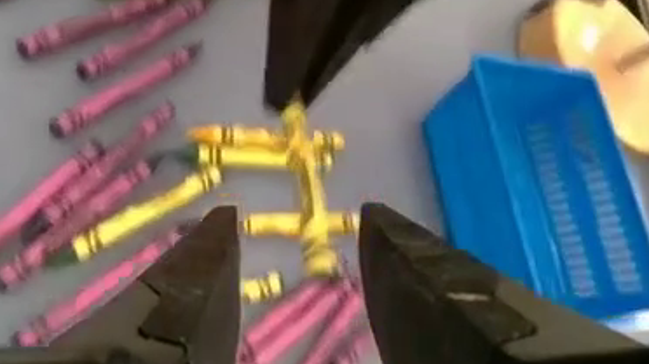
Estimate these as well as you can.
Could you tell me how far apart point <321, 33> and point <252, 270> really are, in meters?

About 0.126 m.

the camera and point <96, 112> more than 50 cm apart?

No.

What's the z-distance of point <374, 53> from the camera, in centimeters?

About 36.4 cm.

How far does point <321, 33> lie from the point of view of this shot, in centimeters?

About 19.7 cm.

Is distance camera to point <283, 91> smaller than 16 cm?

No.

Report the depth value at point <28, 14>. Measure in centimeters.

About 24.3 cm.

